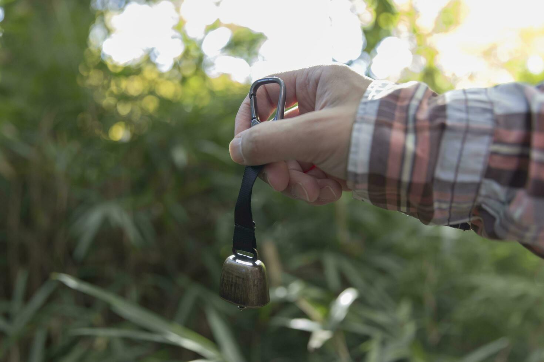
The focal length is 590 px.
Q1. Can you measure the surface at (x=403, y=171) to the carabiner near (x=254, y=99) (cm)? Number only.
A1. 13.6

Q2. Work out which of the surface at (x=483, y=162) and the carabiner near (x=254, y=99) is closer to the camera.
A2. surface at (x=483, y=162)

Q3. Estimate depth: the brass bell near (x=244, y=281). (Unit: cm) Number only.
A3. 43.2

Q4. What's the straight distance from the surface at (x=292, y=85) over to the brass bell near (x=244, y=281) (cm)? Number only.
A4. 16.7

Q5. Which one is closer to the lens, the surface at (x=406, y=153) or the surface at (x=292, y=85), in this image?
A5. surface at (x=406, y=153)

